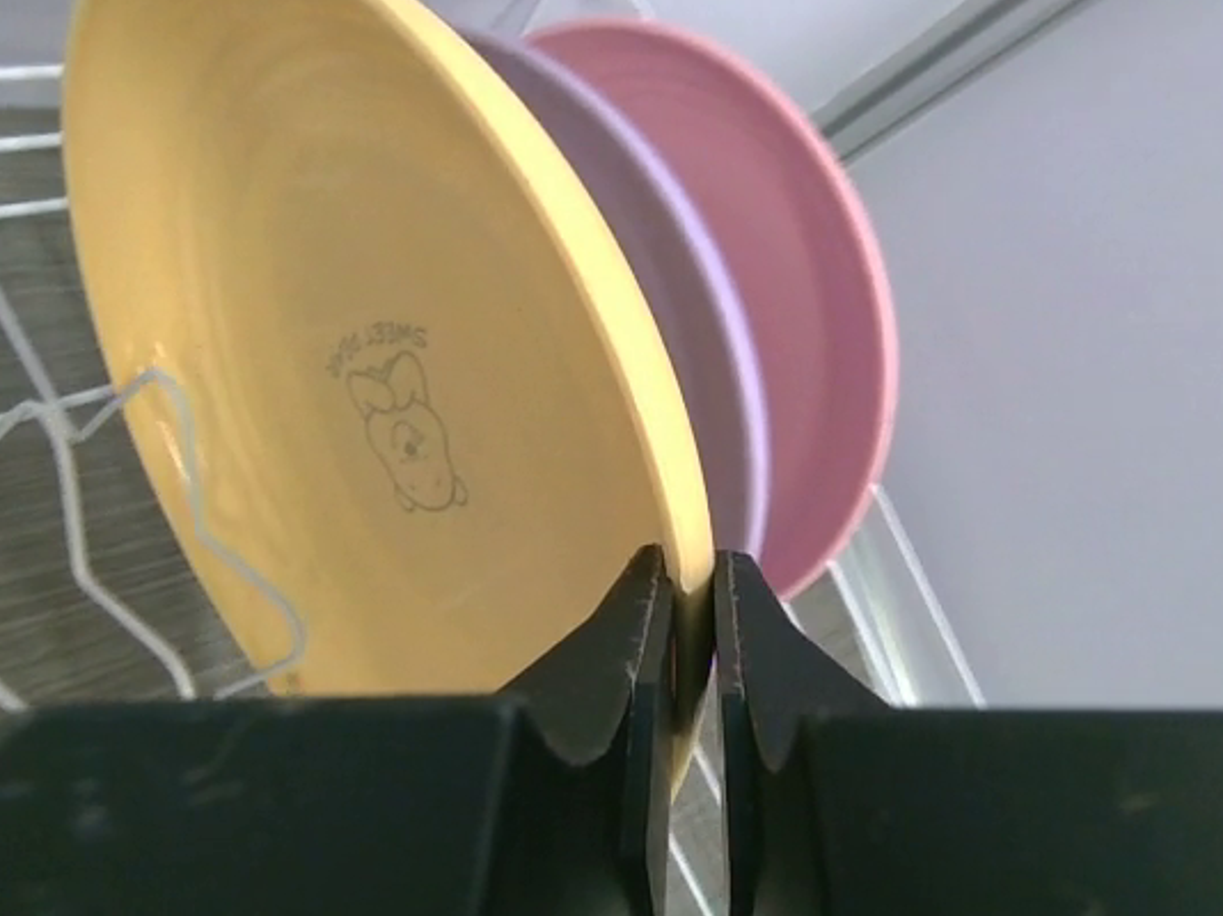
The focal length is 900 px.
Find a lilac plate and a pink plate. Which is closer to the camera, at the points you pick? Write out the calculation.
Lilac plate: at (704, 321), depth ≈ 20.1 cm
Pink plate: at (823, 298), depth ≈ 26.3 cm
Compare the depths: 20.1 < 26.3
Answer: lilac plate
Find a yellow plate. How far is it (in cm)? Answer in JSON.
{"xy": [365, 321], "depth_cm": 17.2}
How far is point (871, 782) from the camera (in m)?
0.036
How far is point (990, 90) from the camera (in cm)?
48.8
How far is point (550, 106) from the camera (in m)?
0.194
